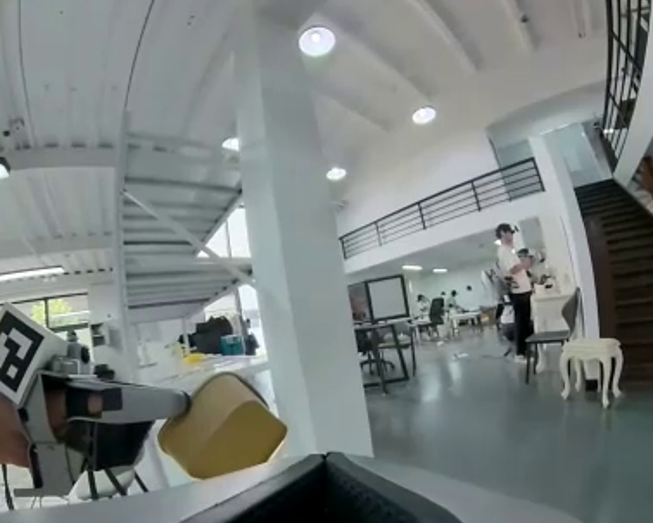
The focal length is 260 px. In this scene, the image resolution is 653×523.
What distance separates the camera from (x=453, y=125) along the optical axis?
19.092 ft

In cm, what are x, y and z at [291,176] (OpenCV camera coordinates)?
(-12.0, -29.2, 90.7)

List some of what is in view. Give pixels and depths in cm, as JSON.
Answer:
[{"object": "held container", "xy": [223, 427], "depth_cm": 19.1}]

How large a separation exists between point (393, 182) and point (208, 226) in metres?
6.183

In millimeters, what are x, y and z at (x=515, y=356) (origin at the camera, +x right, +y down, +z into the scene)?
(2348, 1070, 2639)

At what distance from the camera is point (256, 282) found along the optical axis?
0.925 metres

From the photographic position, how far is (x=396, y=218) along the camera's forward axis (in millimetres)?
6767

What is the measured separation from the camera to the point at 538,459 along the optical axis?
83.0cm

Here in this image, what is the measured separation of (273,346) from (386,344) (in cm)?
269.0

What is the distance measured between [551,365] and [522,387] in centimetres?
69.3

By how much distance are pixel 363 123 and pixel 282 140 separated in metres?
6.071

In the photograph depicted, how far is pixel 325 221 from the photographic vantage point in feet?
3.136

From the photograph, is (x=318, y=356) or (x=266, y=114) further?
(x=266, y=114)

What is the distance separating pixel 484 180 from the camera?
5394 mm

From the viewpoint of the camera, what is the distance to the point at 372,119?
6043 mm

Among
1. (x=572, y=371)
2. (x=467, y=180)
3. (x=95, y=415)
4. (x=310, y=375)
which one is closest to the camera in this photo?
(x=95, y=415)

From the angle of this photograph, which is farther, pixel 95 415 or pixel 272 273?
pixel 272 273

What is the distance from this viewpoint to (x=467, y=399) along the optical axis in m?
1.844
